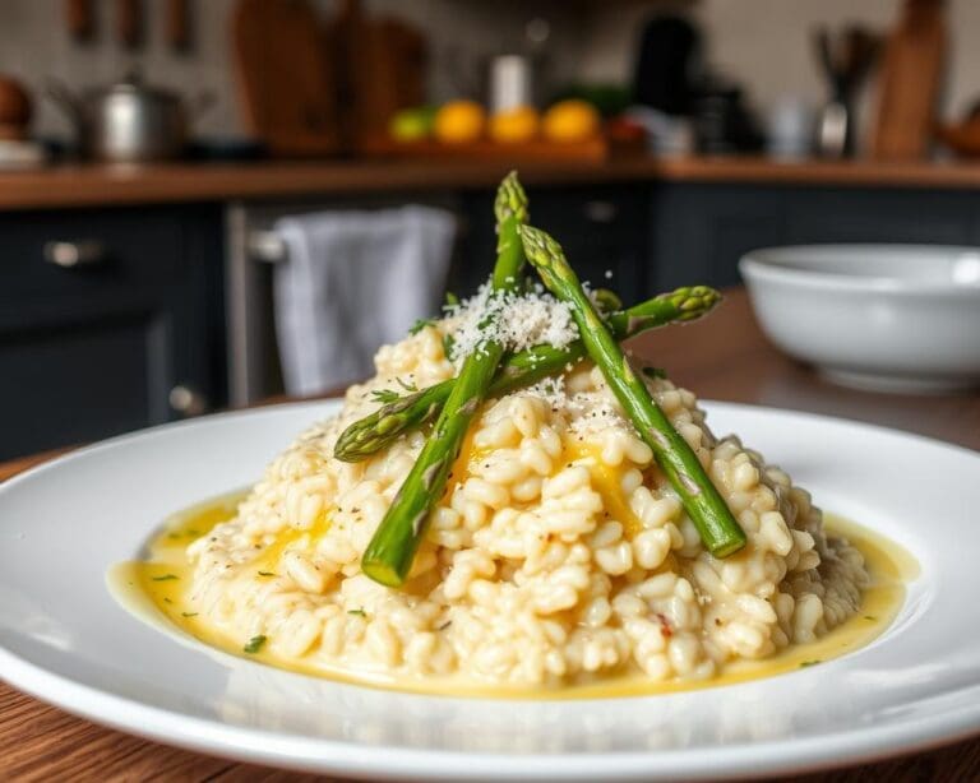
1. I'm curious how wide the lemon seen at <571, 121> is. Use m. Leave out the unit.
0.06
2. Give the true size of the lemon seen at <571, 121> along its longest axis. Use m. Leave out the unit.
0.08
